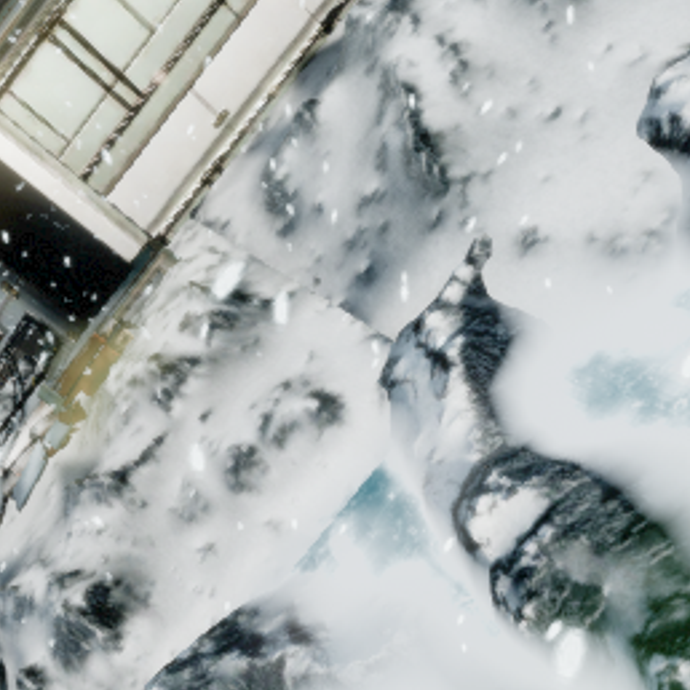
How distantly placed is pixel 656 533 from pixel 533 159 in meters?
3.99

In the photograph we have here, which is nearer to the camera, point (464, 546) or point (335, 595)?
point (464, 546)

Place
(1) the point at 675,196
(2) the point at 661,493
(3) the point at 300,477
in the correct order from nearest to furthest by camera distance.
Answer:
1. (2) the point at 661,493
2. (1) the point at 675,196
3. (3) the point at 300,477

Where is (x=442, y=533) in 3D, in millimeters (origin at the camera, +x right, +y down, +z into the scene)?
(684, 1406, 6316)

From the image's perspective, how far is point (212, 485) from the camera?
8025 millimetres

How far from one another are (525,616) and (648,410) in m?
1.70

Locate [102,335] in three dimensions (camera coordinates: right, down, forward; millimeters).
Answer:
(-3205, -101, 10944)

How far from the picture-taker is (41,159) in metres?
11.0

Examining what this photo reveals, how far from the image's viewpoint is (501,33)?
8.91 m

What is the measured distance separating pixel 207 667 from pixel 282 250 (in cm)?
505

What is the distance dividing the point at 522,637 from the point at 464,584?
80 centimetres

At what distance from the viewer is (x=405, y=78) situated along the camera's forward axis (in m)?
9.15

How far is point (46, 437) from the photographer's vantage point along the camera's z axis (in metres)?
10.1

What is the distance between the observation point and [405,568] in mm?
6539

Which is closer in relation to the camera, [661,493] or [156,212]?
[661,493]

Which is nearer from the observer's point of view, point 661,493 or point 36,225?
point 661,493

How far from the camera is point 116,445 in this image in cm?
882

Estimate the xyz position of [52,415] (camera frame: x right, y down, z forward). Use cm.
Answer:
(-374, 91, 1041)

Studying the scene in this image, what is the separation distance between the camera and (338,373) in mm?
8144

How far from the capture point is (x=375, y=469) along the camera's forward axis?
7.56m

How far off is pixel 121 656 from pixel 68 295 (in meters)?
5.70

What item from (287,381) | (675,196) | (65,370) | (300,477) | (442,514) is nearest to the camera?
(442,514)

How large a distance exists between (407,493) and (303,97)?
6335 mm
